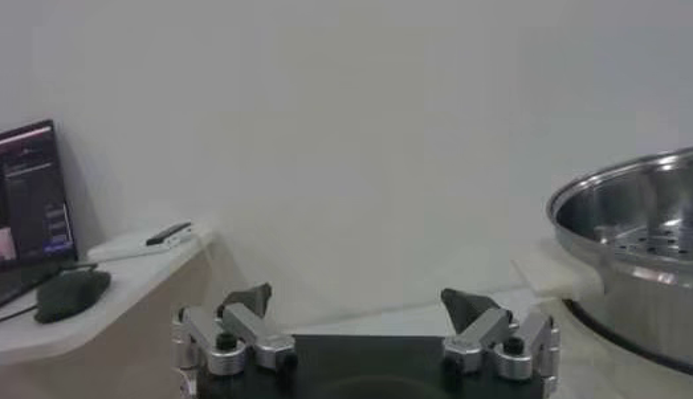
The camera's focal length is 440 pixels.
* **the spot at column 687, row 305 camera depth:** 259 mm
* **farther from viewpoint the spot at column 555, row 66 vs the spot at column 172, row 114:** the spot at column 172, row 114
* **measured depth of the spot at column 526, row 0:** 620 mm
* **viewer distance to the spot at column 485, row 113:** 660 mm
* **the spot at column 139, row 365 z distance from camera:** 854 mm
* **the spot at column 653, row 76 depth estimate:** 615 mm
